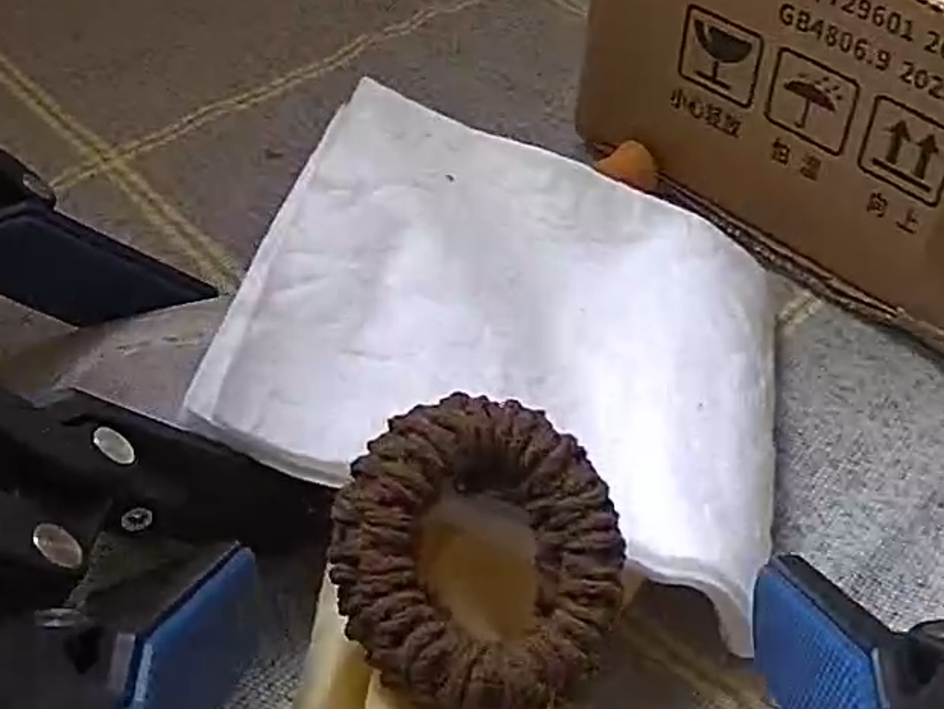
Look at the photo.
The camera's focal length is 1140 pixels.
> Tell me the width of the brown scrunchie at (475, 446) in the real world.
Somewhere near 3.7 centimetres.
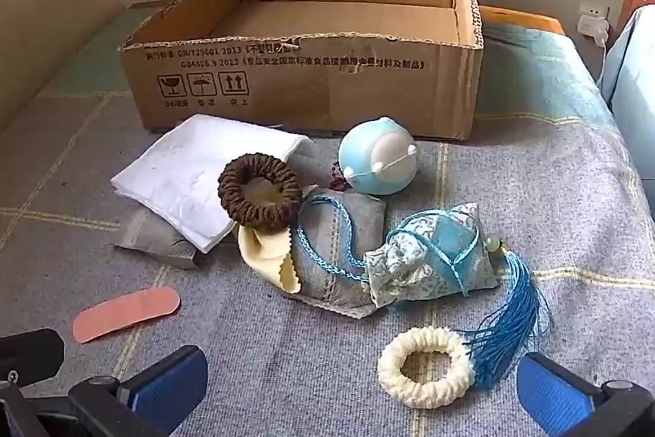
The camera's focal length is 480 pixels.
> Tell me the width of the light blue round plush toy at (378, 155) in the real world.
Somewhere near 4.6 centimetres.
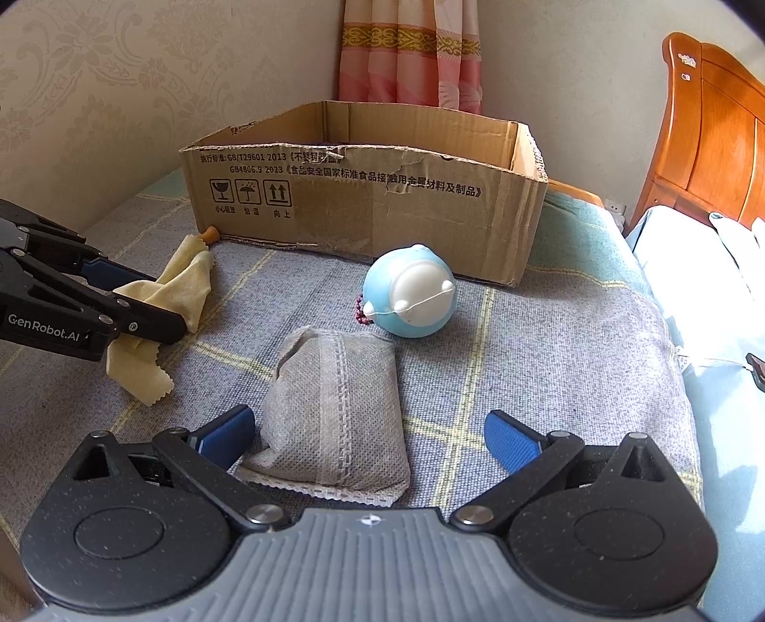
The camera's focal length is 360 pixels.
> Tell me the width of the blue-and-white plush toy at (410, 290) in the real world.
Somewhere near 4.6 centimetres.
